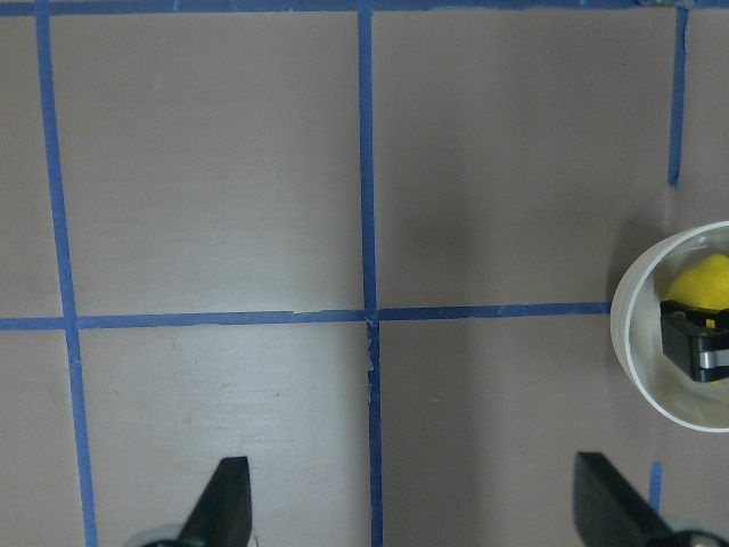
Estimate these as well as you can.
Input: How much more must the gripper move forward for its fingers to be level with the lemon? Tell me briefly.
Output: 22.4 centimeters forward.
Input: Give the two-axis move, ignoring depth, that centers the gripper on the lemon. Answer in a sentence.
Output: Go 22.4 centimeters to the right and 2.6 centimeters up.
